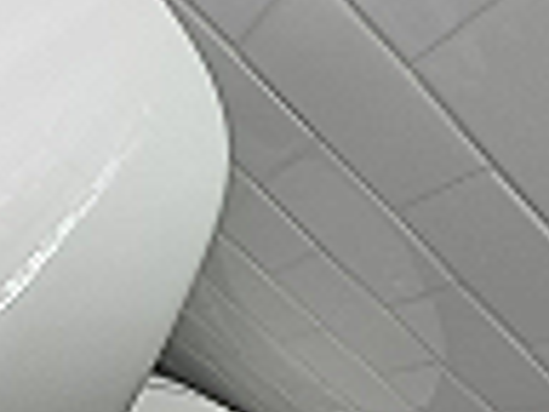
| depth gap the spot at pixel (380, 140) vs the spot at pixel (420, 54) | 4.3 cm |
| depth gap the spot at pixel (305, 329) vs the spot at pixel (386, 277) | 9.4 cm |
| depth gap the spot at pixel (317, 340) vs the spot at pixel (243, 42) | 17.9 cm |
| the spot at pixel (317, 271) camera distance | 41.4 cm |
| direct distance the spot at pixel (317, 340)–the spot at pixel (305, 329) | 1.7 cm |
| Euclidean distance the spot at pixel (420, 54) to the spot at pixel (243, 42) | 10.0 cm |
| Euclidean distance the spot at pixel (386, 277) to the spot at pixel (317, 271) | 5.8 cm |
